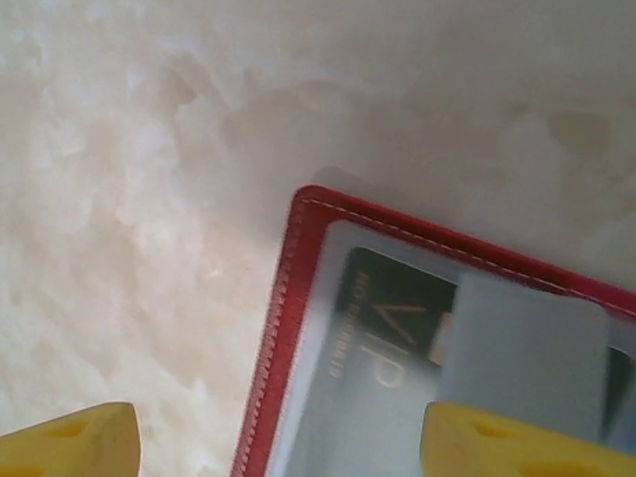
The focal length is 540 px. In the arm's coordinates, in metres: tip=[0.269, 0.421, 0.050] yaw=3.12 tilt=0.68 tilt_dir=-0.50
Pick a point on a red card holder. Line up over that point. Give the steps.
Red card holder: pixel (318, 206)
Spot straight below the gripper: (357, 371)
Offset right in the image ≈ -0.013 m
Offset up in the image ≈ 0.035 m
Image right, in the arm's axes = (cos(yaw), sin(yaw)) = (cos(3.12), sin(3.12)) = (-1.000, 0.022)
Image up, in the arm's axes = (-sin(yaw), cos(yaw)) = (-0.022, -1.000)
Move = offset right × image right + offset up × image up = -0.013 × (-1.000, 0.022) + 0.035 × (-0.022, -1.000) = (0.012, -0.035) m
New position = tip + move = (0.269, 0.421) + (0.012, -0.035) = (0.281, 0.386) m
Distance to move = √(0.012² + (-0.035)²) = 0.037 m
Lined up already (within 0.02 m)? 0.037 ≥ 0.02, so no
